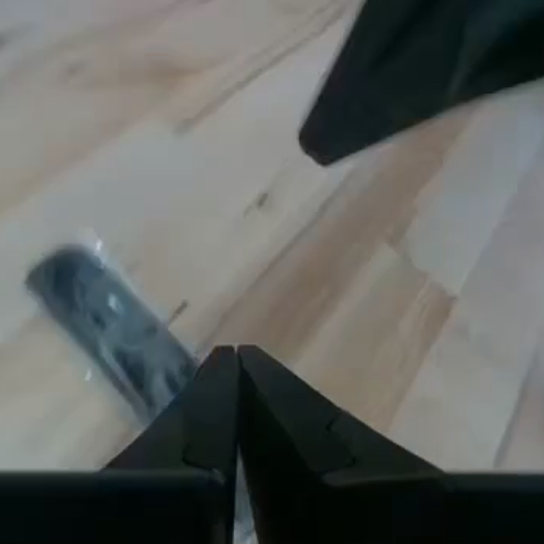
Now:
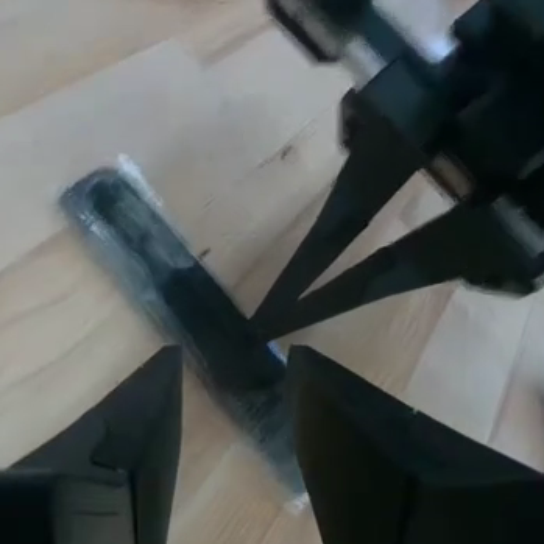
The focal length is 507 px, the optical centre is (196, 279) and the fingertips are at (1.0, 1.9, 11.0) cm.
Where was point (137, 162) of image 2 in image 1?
[101, 236]
